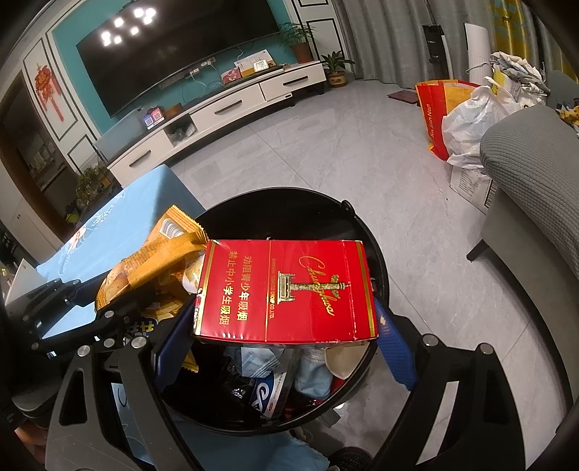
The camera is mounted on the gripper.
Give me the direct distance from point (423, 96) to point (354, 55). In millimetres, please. 1665 mm
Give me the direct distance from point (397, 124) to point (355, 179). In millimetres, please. 609 mm
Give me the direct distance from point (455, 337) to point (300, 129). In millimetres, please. 1362 mm
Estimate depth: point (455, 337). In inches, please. 15.3 in
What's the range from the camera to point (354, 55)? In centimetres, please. 170.0 cm
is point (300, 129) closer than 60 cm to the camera No
